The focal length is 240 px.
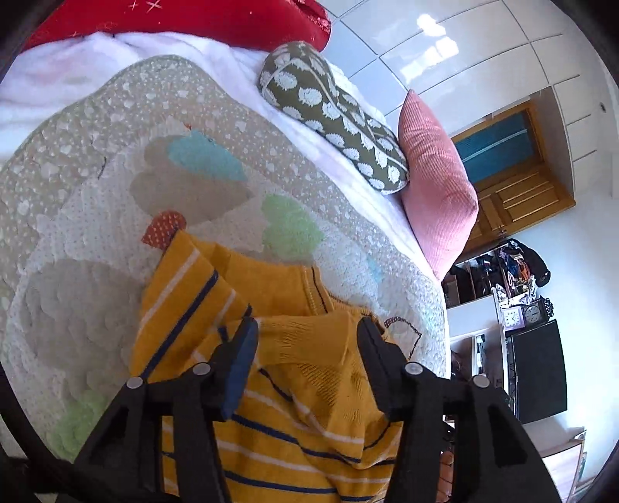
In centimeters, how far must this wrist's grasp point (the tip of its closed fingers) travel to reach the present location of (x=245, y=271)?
9.5

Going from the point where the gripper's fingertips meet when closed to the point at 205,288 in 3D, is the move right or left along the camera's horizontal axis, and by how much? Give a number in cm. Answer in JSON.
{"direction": "left", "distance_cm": 7.1}

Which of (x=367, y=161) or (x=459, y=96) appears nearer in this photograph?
(x=367, y=161)

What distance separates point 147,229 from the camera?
0.522 feet

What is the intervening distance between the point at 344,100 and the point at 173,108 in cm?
38.1

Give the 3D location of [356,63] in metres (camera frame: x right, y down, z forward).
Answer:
(0.369, -1.476, 1.304)

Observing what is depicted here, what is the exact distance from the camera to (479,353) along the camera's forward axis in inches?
49.26

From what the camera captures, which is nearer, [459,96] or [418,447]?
[418,447]

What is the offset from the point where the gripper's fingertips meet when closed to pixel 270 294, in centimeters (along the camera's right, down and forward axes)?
(-3.4, -0.4, 8.3)

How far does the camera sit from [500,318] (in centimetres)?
121.2

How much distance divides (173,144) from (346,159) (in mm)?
360

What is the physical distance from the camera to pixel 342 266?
322mm

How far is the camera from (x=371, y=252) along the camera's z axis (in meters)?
0.40

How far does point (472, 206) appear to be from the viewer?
0.33 m

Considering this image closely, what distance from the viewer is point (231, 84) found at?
0.868 feet

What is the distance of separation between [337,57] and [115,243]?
1.94 m

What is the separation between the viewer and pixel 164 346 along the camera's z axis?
122 millimetres

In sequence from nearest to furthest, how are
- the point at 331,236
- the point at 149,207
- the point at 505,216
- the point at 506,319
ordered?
the point at 149,207 < the point at 331,236 < the point at 506,319 < the point at 505,216

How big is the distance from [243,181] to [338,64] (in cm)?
180.5

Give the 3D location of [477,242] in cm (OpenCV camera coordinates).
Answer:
(183.8, -19.2, 209.7)

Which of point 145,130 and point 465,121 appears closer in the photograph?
point 145,130

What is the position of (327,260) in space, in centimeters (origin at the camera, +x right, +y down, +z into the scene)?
(2.5, 0.1, 30.7)

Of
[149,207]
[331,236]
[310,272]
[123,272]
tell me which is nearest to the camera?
[123,272]

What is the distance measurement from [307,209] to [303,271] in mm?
99

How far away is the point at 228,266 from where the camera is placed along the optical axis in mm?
194

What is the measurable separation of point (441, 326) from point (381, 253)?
1.050 ft

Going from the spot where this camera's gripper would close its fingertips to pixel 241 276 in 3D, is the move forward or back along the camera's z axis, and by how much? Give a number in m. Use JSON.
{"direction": "forward", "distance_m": 0.070}
